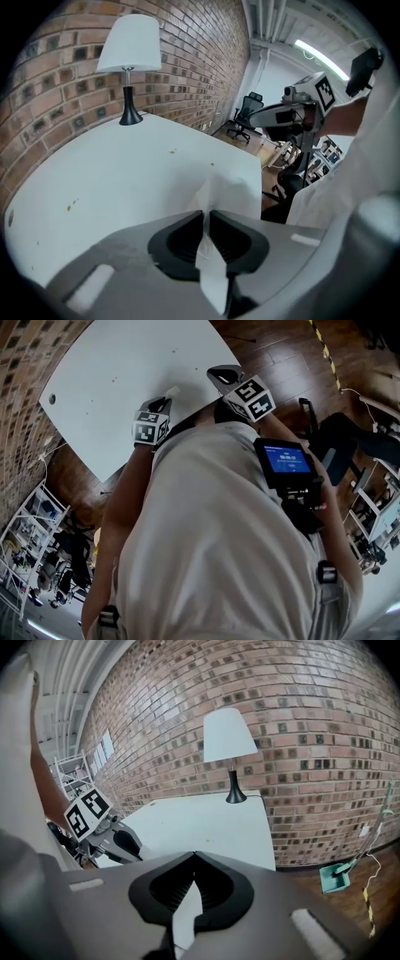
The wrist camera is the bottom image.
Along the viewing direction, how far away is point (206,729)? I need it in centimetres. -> 33 centimetres.
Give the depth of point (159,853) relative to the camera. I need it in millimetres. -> 264 millimetres.
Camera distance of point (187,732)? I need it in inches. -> 21 inches.
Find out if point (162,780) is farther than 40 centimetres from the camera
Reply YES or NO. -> YES.
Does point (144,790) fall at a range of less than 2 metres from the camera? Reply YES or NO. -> YES.
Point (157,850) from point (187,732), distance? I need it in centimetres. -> 59 centimetres.
